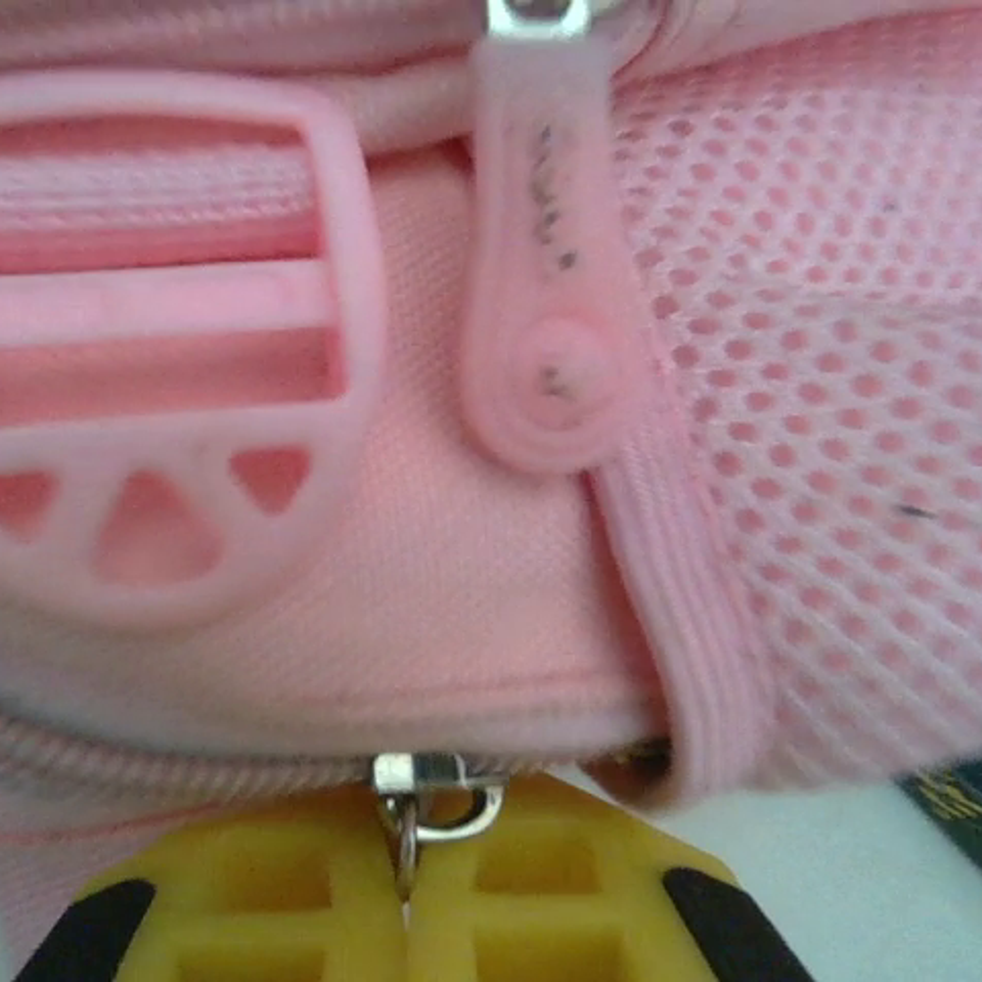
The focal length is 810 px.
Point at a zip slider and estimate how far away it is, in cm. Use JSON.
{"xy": [551, 367], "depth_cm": 6.8}
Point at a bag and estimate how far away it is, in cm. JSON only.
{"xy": [234, 430], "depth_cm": 6.5}
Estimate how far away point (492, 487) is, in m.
0.071
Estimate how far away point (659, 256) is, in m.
0.074
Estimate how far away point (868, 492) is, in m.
0.070
